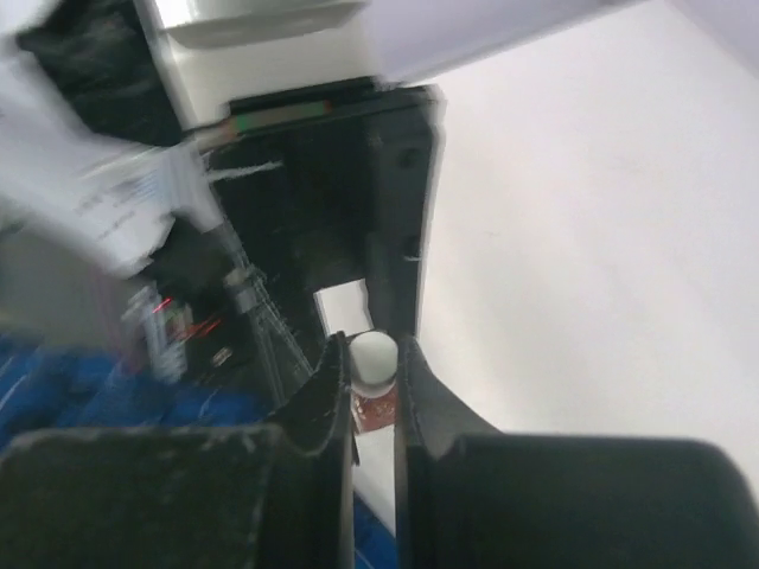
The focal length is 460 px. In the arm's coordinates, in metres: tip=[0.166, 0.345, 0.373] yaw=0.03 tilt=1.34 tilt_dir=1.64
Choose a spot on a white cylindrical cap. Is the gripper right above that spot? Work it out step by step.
White cylindrical cap: pixel (372, 349)
Where the gripper would land: (431, 461)
Gap right in the image ~ 0.002 m
Gap up in the image ~ -0.008 m (measured in the arm's xy plane; from this camera angle, the point appears above the landing spot)
Image right, in the arm's axes = (cos(yaw), sin(yaw)) = (cos(0.03), sin(0.03)) = (1.000, 0.030)
Image up, in the arm's axes = (-sin(yaw), cos(yaw)) = (-0.030, 1.000)
Move = gap right * image right + gap up * image up = 0.002 * (1.000, 0.030) + (-0.008) * (-0.030, 1.000) = (0.002, -0.008) m
Goal = tip + move = (0.166, 0.345) + (0.002, -0.008) = (0.168, 0.337) m
Distance to move = sqrt(0.002**2 + (-0.008)**2) = 0.008 m
Lined up (within 0.02 m)? 0.008 < 0.02, so yes
